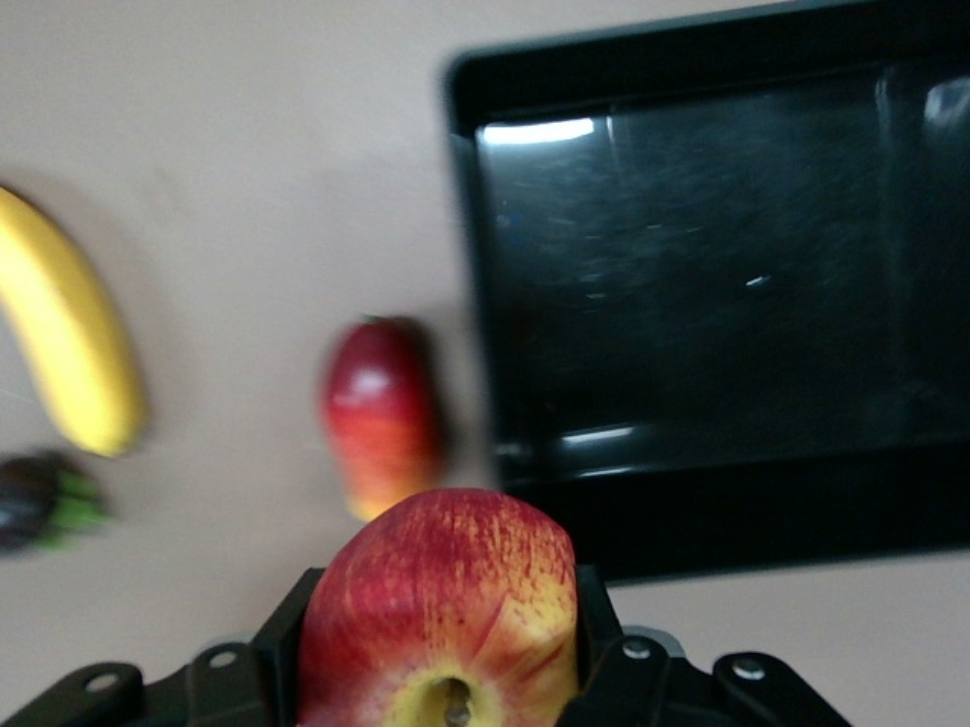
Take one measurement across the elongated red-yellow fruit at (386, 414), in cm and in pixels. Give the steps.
Physical span ~ 6.2 cm
Edge pixels: (326, 433), (438, 399)
Apparent span = sqrt((438 - 326)**2 + (433 - 399)**2) = 117 px
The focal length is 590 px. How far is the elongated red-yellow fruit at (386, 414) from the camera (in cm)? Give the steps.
Depth = focal length * physical span / apparent span = 590 * 6.2 / 117 = 31.3 cm
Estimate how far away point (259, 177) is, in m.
0.325
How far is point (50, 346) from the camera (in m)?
0.321
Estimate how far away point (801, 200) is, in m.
0.318
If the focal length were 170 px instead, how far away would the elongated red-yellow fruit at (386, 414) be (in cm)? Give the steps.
Depth = focal length * physical span / apparent span = 170 * 6.2 / 117 = 9.0 cm
